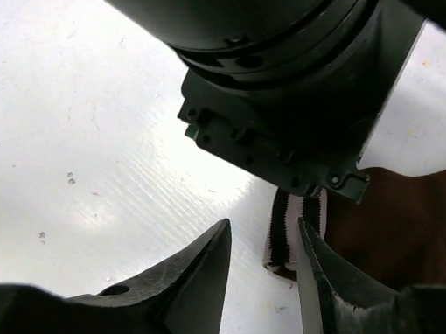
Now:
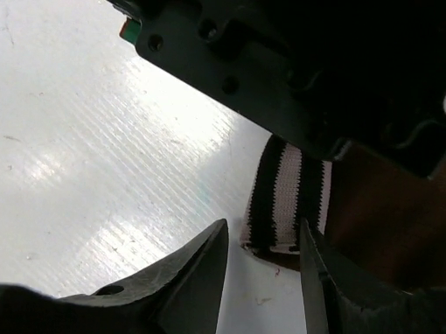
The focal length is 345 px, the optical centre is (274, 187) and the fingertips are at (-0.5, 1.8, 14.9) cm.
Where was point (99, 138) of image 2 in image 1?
[157, 191]
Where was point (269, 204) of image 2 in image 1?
[282, 231]
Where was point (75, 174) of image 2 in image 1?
[140, 218]
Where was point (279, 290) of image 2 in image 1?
[292, 300]
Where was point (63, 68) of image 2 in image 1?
[131, 143]
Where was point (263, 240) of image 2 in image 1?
[280, 258]
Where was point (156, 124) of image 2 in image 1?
[198, 179]
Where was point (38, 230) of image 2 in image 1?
[115, 259]
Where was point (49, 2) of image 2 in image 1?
[122, 99]
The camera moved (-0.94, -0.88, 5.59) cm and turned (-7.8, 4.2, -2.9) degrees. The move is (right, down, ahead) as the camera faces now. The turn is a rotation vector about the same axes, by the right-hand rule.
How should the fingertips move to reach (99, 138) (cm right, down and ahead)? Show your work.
In image 1: (157, 191)
Lens distortion: small
Without the rotation = (157, 191) rotated by (7.8, -4.2, 2.9) degrees = (128, 136)
Shift in x = 128 - 99 = 29 px
Pixels from centre = 128 - 274 = -146 px
Depth = (focal length * move right - pixels from centre * move ahead) / shift = (345 * (-0.94) - (-146) * 5.59) / 29 = (-324.3 - (-816.14)) / 29 = 491.84 / 29 = 17.0 cm
Right of the camera = (x - centre x) * depth / focal length = (99 - 274) * 17.0 / 345 = -8.6 cm
Down from the camera = (y - centre y) * depth / focal length = (138 - 187) * 17.0 / 345 = -2.4 cm
Offset = (right, down, depth) - fingertips = (-8.6, -2.4, 17.0) - (-0.5, 1.8, 14.9) = (-8.1, -4.2, 2.1) cm
Would closing now pinch that exact spot? no
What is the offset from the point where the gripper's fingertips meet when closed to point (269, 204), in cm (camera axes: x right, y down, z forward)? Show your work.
In image 1: (282, 231)
Lens distortion: small
Without the rotation = (282, 231) rotated by (7.8, -4.2, 2.9) degrees = (256, 184)
Shift in y = 184 - 204 = -20 px
Pixels from centre = 184 - 187 = -3 px
Depth = (focal length * move down - pixels from centre * move ahead) / shift = (345 * (-0.88) - (-3) * 5.59) / (-20) = (-303.6 - (-16.77)) / (-20) = -286.83 / (-20) = 14.3 cm
Right of the camera = (x - centre x) * depth / focal length = (269 - 274) * 14.3 / 345 = -0.2 cm
Down from the camera = (y - centre y) * depth / focal length = (204 - 187) * 14.3 / 345 = 0.7 cm
Offset = (right, down, depth) - fingertips = (-0.2, 0.7, 14.3) - (-0.5, 1.8, 14.9) = (0.3, -1.1, -0.6) cm
Would closing now pinch that exact spot? maybe
